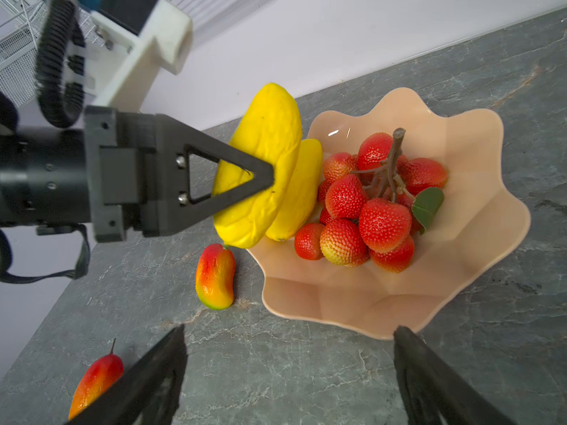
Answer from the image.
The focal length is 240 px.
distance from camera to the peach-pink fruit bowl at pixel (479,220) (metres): 0.176
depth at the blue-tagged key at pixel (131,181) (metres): Can't see any blue-tagged key.
